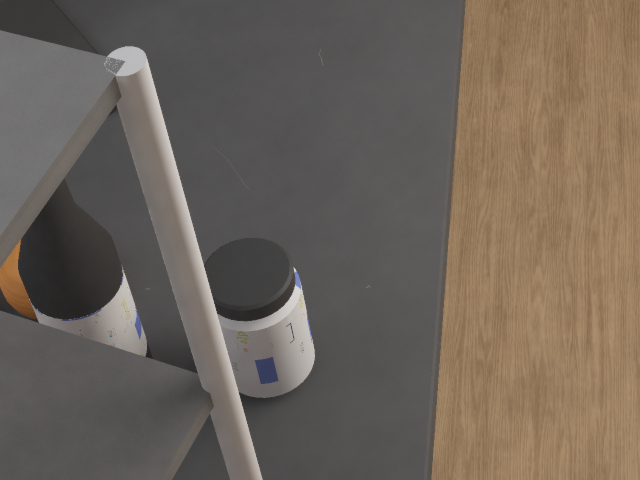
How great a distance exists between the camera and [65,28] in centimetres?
131.1

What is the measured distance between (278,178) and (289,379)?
0.639 feet

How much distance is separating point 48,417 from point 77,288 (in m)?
0.18

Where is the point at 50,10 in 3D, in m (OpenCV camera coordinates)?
(-0.221, -0.188, 1.327)

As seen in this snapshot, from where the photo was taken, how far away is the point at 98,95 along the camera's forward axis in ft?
2.04

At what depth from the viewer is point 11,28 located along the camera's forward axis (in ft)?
4.33

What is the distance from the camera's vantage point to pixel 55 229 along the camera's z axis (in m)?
0.94

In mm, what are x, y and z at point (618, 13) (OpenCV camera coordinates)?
(439, -333, 2380)

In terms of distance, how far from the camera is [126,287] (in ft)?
3.30

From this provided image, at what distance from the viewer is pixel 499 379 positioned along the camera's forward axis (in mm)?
1991

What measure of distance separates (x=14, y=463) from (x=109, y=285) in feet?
0.71

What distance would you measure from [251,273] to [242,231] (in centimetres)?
15.8

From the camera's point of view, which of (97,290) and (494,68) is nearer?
(97,290)

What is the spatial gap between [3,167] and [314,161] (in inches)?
23.90

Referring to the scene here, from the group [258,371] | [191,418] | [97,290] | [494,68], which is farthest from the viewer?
[494,68]

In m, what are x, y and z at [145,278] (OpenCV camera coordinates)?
(-0.123, 0.027, 1.145)

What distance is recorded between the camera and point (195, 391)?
31.31 inches

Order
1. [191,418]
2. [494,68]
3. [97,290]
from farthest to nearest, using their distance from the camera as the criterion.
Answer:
1. [494,68]
2. [97,290]
3. [191,418]

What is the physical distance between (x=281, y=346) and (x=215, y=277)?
6.2cm

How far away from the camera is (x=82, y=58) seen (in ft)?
2.09

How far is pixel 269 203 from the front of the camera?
1.18 m

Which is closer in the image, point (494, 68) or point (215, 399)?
point (215, 399)
